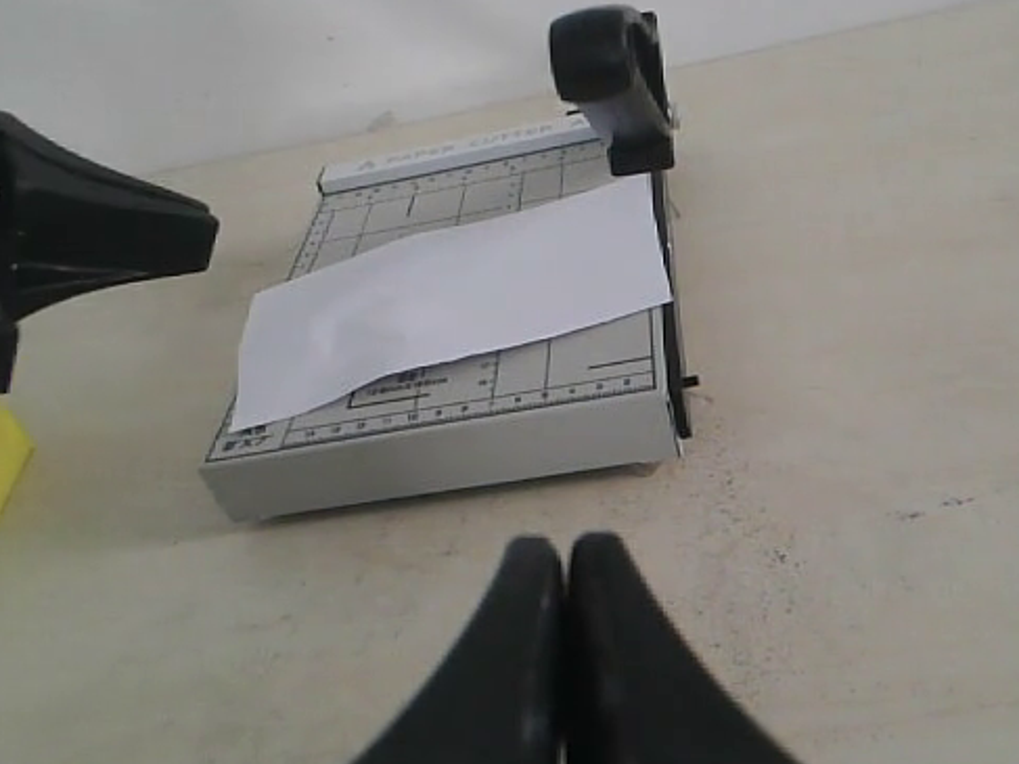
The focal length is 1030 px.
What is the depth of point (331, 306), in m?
0.454
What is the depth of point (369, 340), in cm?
42.2
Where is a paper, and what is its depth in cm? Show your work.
Location: (561, 266)
Endpoints: (239, 360), (655, 234)
Size in the image = √((655 − 239)² + (360 − 234)²) = 435 px
Real size ≈ 18.3 cm
Depth = focal length × real size / size in the image = 1030 × 18.3 / 435 = 43.3 cm
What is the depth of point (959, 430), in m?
0.358
